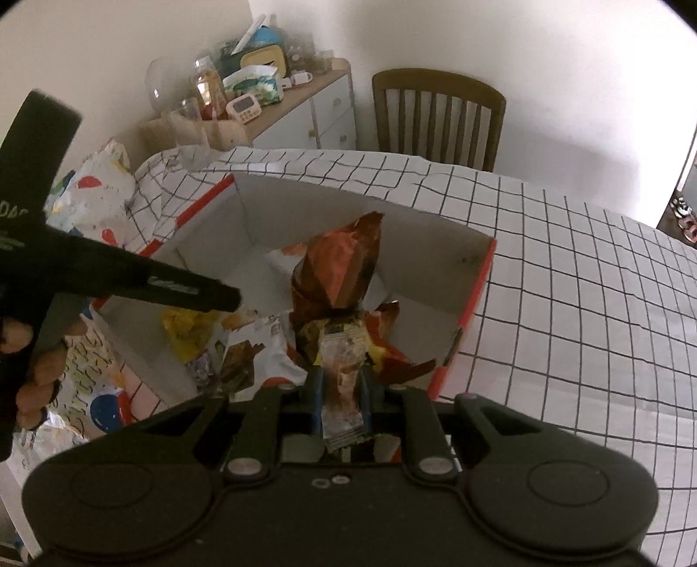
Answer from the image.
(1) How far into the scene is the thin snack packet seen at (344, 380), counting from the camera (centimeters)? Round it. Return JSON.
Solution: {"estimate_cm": 12}
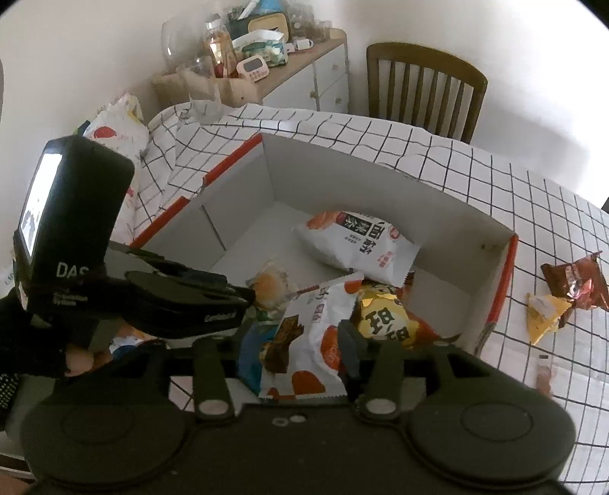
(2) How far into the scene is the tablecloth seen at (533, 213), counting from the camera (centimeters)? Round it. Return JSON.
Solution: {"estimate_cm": 30}
